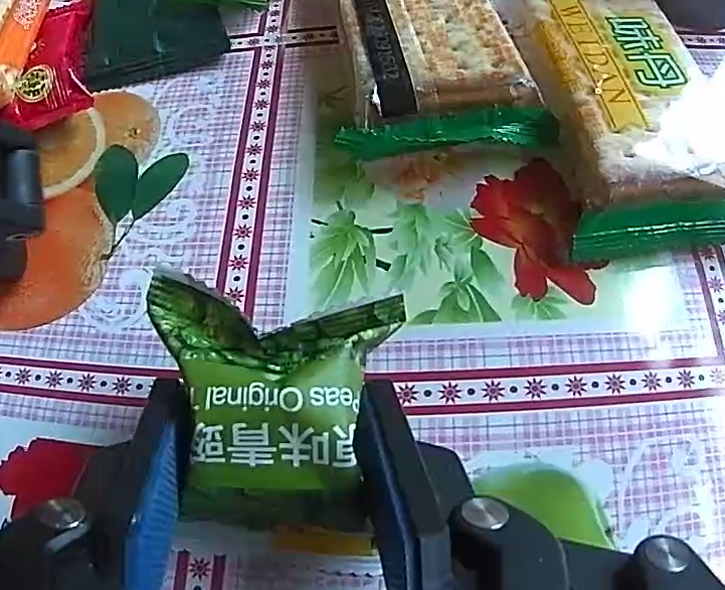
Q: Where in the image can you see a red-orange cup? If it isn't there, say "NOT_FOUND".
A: NOT_FOUND
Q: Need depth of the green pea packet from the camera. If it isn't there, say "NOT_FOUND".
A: It's roughly 100mm from the lens.
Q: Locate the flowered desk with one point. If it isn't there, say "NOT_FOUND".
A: (632, 462)
